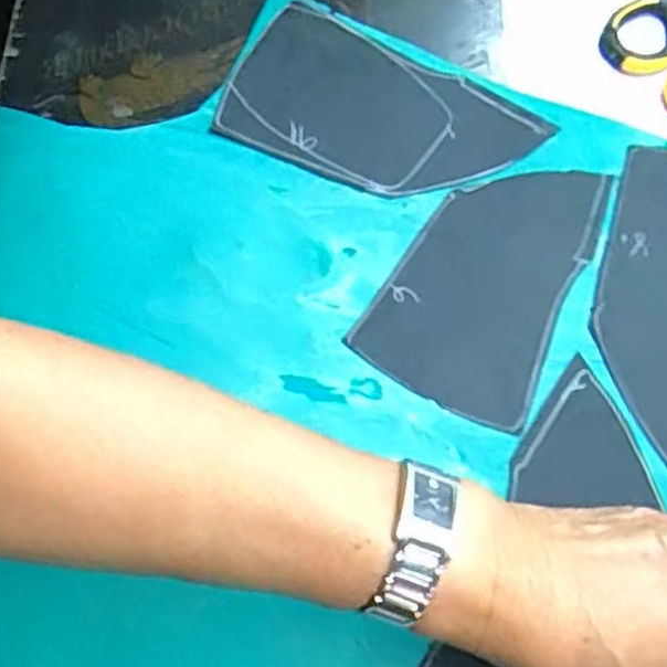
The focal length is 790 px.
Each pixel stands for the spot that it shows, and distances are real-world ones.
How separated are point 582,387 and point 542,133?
0.138m

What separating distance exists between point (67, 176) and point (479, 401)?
0.245m

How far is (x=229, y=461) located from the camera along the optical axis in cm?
25.4

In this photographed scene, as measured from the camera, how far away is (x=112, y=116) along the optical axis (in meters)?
0.433

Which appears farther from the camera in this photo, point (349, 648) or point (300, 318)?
point (300, 318)

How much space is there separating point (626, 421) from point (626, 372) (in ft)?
0.084

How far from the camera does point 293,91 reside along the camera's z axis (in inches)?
17.18

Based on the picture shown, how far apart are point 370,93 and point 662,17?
0.177 meters

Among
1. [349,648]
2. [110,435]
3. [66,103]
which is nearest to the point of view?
[110,435]

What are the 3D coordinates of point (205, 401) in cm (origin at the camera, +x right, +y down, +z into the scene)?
(-4.2, 2.2, 26.1)

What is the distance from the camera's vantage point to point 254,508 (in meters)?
0.253

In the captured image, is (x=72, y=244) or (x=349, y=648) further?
(x=72, y=244)

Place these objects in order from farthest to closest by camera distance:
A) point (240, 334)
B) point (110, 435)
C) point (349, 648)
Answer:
1. point (240, 334)
2. point (349, 648)
3. point (110, 435)

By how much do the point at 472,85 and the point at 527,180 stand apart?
0.208 feet

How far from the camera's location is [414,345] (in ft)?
1.333

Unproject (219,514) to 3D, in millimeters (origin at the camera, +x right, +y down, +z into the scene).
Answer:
(-36, 56, 247)

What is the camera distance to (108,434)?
0.777 ft

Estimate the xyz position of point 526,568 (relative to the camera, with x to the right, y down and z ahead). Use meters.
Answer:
(0.065, 0.079, 0.271)

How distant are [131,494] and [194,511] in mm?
20

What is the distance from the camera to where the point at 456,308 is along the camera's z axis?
1.359 feet

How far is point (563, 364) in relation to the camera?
1.328 feet

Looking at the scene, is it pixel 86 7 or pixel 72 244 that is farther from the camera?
pixel 86 7

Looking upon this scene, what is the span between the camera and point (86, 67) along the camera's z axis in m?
0.443
